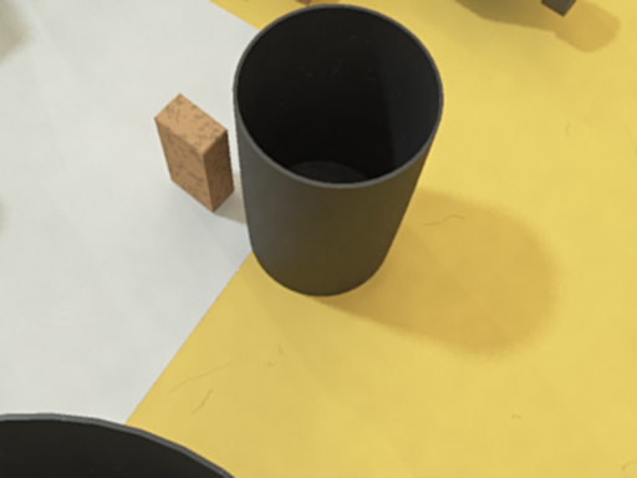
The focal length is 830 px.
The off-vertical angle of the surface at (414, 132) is 0 deg.
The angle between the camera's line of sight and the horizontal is 69 deg.
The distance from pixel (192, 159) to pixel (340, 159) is 3.1 inches.
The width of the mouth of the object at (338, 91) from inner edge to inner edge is 2.7 inches.
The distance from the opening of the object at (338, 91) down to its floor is 4.7 inches.
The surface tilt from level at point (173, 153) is 90 deg.
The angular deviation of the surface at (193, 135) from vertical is 89 deg.
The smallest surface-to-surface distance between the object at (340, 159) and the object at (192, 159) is 0.4 inches.
